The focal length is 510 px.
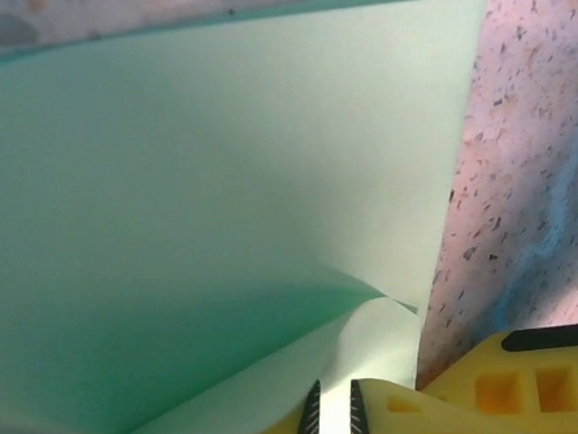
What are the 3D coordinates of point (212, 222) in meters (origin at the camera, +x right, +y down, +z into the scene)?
(-0.009, 0.001, 0.061)

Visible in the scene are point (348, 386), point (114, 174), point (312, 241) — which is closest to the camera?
point (114, 174)

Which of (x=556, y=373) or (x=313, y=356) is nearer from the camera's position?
(x=313, y=356)

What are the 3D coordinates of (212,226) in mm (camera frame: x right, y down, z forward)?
(-9, 1, 62)

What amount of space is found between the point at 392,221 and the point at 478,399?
60mm

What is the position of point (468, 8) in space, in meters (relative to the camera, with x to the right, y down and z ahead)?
(0.026, -0.030, 0.071)

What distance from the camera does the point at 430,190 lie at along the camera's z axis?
3.35 inches

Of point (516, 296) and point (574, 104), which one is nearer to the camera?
point (574, 104)

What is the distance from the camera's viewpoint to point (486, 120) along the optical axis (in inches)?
3.55

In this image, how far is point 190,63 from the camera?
51 millimetres

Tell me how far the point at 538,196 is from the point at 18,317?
110mm

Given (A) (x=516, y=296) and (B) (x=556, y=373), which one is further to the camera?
(A) (x=516, y=296)

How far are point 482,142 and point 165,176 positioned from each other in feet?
0.206

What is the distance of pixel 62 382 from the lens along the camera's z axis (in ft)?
0.192

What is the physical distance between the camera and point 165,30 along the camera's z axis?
50 millimetres

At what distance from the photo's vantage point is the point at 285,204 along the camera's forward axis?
0.219 ft

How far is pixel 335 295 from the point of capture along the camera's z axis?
0.082m

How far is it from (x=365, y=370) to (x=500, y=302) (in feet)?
0.178

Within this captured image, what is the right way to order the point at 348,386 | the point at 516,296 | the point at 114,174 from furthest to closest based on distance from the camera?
1. the point at 516,296
2. the point at 348,386
3. the point at 114,174

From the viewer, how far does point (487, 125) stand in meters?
0.091

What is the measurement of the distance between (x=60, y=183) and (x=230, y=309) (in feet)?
0.096

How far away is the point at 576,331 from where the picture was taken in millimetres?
112

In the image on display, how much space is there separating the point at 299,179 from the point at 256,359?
0.030 m
